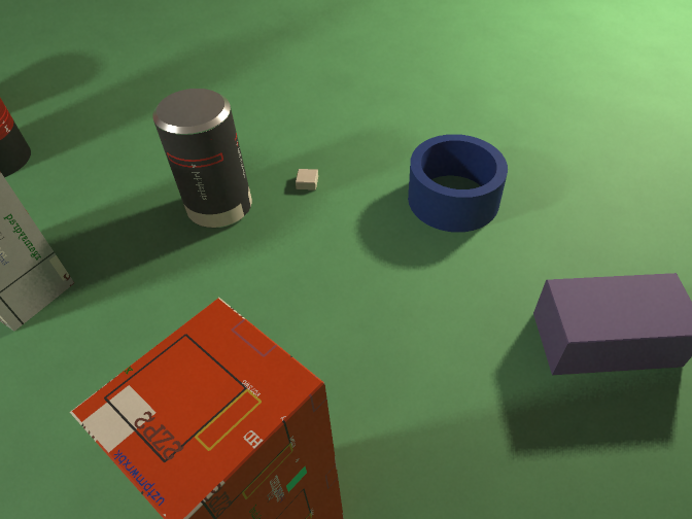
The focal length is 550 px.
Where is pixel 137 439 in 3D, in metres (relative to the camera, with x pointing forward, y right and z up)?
(0.214, -0.078, -0.067)

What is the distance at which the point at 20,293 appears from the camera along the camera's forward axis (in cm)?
48.2

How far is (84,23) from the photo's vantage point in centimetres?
85.4

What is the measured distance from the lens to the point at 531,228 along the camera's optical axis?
0.550 meters

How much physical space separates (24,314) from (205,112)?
23.2 cm

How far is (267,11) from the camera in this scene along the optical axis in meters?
0.868

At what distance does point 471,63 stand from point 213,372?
65.8 centimetres

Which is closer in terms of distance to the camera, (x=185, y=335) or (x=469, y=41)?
(x=185, y=335)

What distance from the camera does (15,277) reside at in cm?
47.2

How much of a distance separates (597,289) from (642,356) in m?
0.063

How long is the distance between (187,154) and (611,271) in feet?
1.324

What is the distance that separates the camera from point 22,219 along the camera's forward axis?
1.494ft

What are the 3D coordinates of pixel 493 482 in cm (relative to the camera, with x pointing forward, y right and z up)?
(39.0, 10.6, -16.0)

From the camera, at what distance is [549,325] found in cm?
44.2

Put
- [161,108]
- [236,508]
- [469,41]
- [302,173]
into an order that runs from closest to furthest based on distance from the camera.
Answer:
1. [236,508]
2. [161,108]
3. [302,173]
4. [469,41]

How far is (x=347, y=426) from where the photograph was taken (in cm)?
42.3
